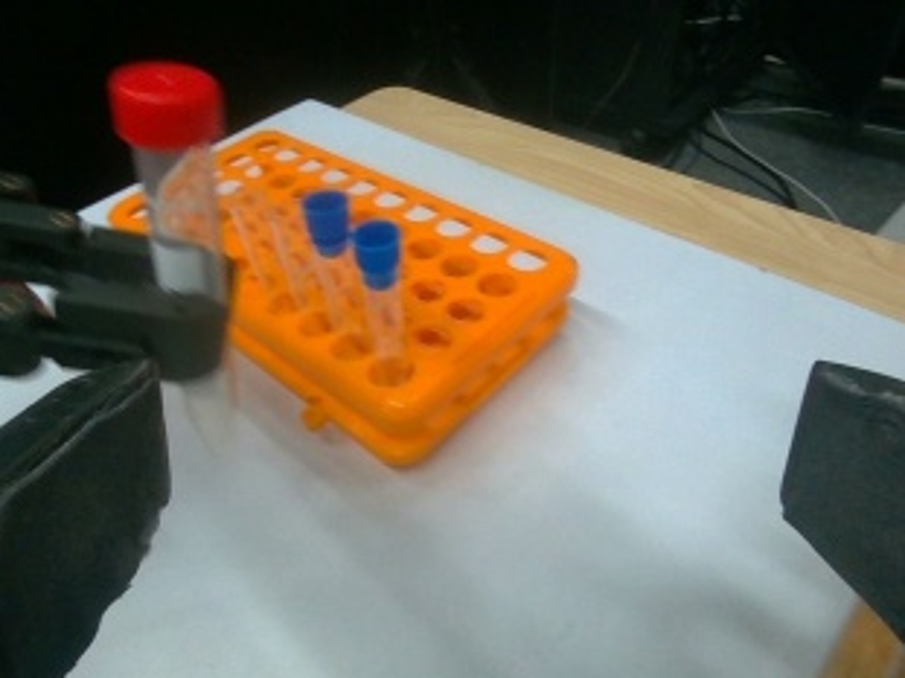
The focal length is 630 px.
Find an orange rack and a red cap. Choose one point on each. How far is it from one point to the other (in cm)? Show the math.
Orange rack: at (490, 280), depth ≈ 28.6 cm
Red cap: at (164, 94), depth ≈ 12.7 cm
Difference in the image plane ≈ 8.8 cm
Depth difference = 28.6 − 12.7 = 15.9 cm
Total distance = √(difference in the image plane² + depth difference²) = √(8.8² + 15.9²) = 18.2 cm
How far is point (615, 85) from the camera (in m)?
1.423
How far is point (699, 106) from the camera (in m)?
1.619
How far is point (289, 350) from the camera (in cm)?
27.2
